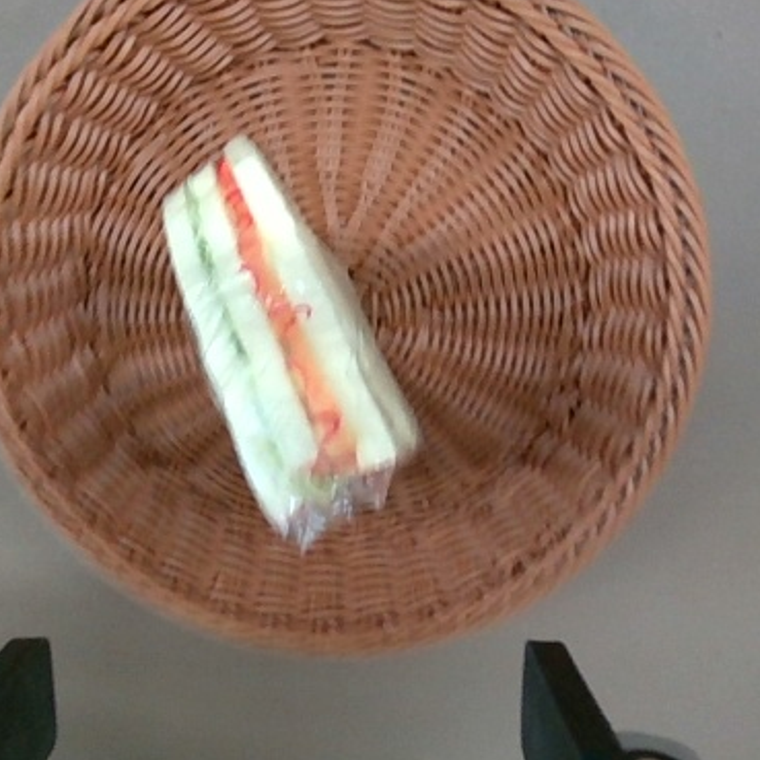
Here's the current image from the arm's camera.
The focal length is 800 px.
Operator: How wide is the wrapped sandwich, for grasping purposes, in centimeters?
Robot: 5.9 centimetres.
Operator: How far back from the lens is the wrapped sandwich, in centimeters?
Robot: 25.5 centimetres.
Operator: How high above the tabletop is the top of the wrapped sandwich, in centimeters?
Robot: 12.9 centimetres.
